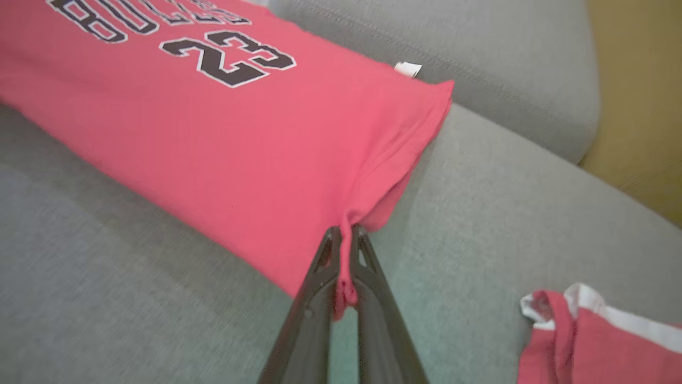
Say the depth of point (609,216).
Somewhere near 24.3 cm.
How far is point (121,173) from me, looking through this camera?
14.6 cm from the camera.
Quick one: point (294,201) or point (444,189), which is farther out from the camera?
Farther: point (444,189)
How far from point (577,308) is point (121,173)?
approx 27.3 cm
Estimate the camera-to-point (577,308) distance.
I'd say 14.8 cm.
